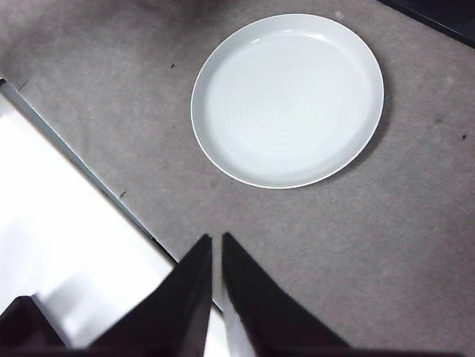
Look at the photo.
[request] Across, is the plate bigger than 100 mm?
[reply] Yes.
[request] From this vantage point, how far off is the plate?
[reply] 380 mm.
